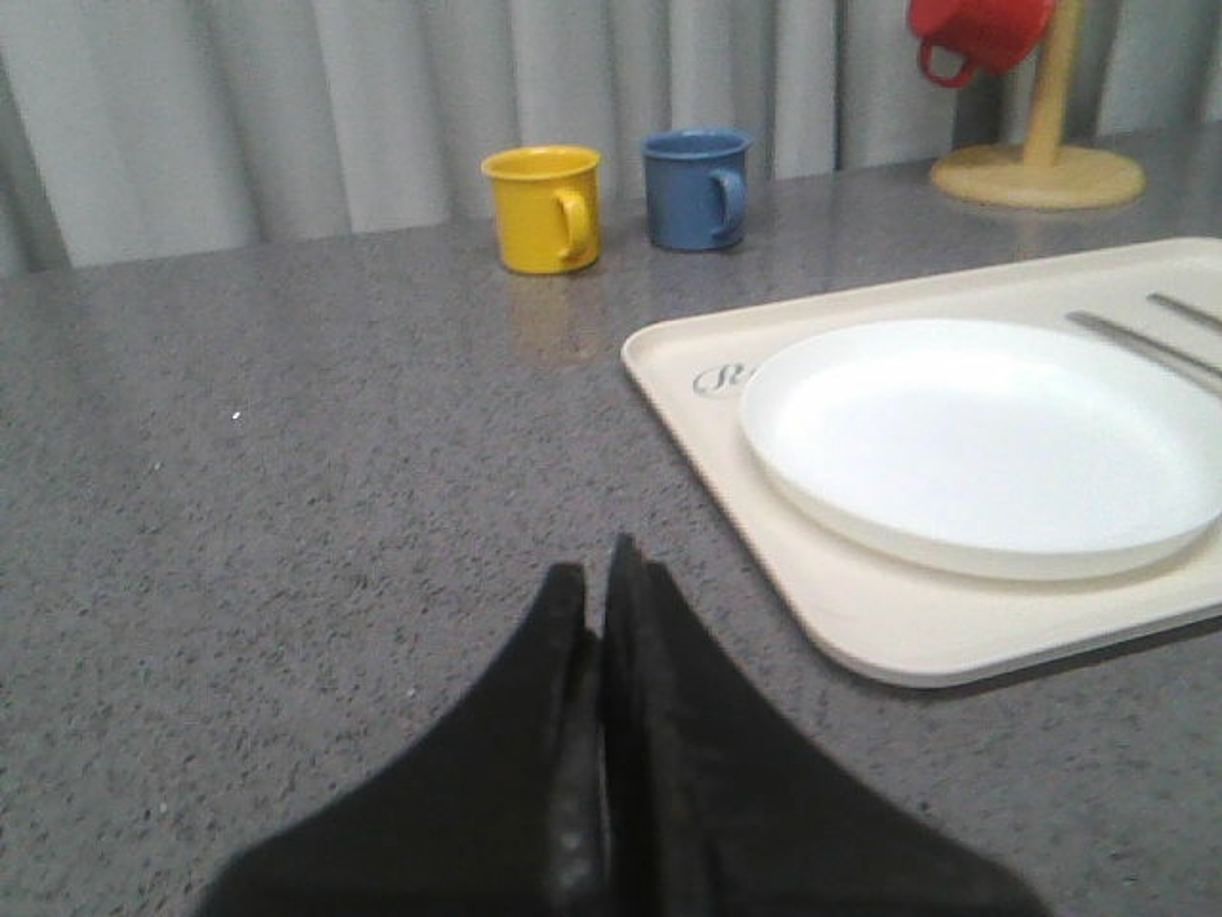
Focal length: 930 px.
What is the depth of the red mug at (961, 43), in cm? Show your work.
True span ~ 7.5 cm
Edge pixels: (921, 43), (1035, 43)
Apparent span = 1035 - 921 = 114 px
Distance = focal length * true span / apparent span = 930 * 7.5 / 114 = 61.2 cm
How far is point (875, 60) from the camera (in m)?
0.763
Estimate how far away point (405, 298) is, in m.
0.585
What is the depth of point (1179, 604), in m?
0.291
